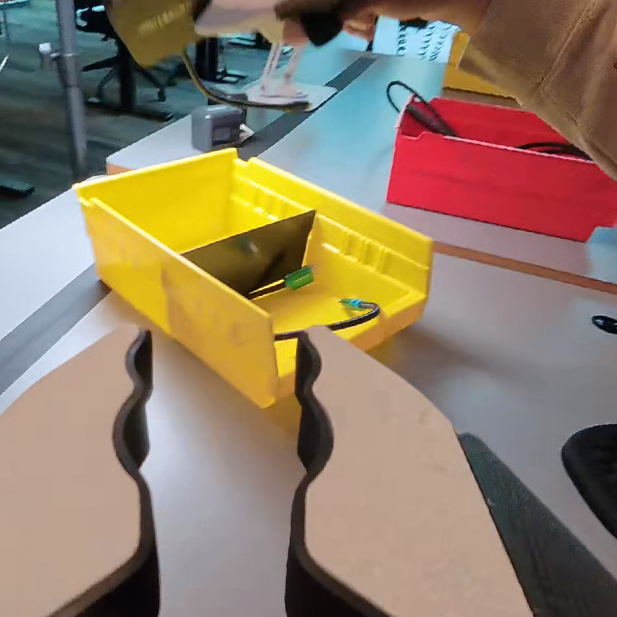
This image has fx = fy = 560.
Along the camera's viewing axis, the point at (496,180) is 797 mm out.
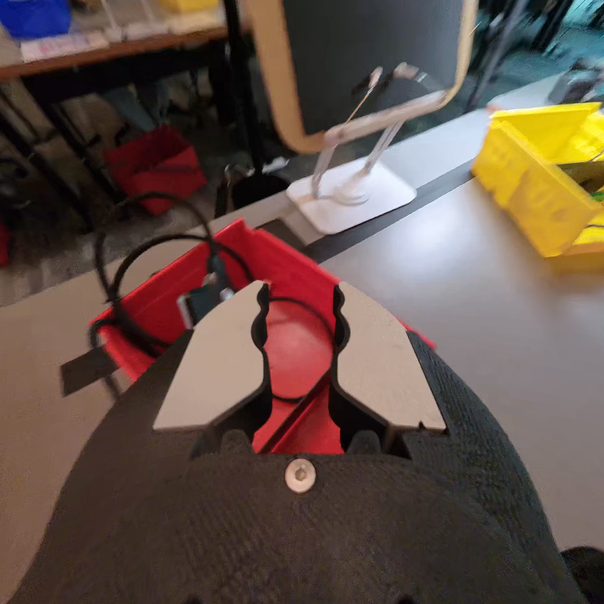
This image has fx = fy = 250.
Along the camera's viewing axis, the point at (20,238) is 1448 mm out.
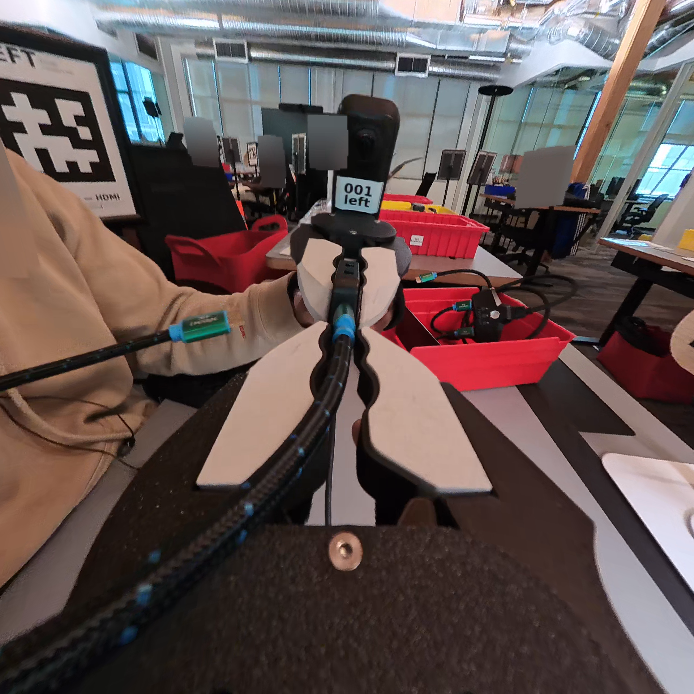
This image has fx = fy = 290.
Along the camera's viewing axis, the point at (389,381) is 94 mm out.
